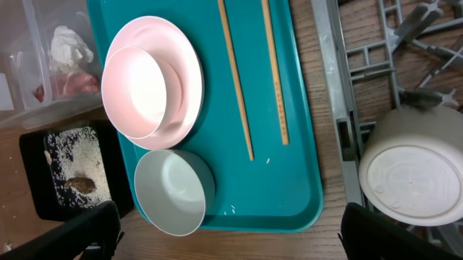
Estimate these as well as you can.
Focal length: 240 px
The TCP must translate sideways to align with the white cup seen at [412, 177], by 10.4 centimetres to the right.
